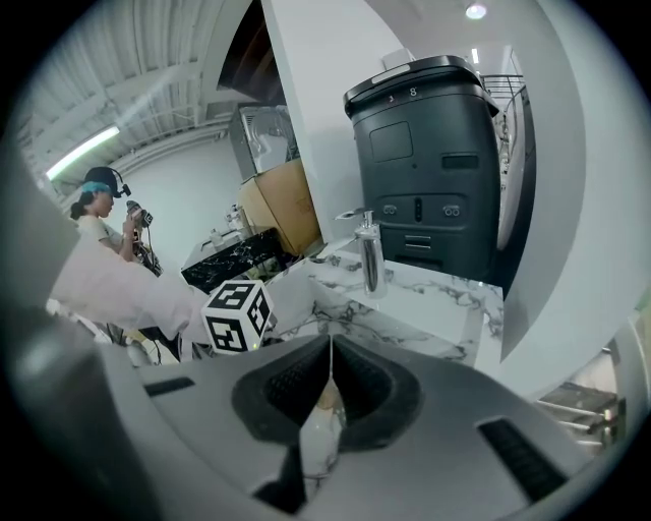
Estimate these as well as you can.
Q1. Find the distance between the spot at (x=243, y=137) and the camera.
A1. Around 1092 mm.

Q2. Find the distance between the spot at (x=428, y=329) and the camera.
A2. Around 205 mm.

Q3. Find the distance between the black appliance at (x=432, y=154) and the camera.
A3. Around 373 mm.

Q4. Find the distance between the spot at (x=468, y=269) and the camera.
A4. Around 460 mm.

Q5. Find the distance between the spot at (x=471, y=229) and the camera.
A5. Around 401 mm.

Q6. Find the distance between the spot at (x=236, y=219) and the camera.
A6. Around 1075 mm.

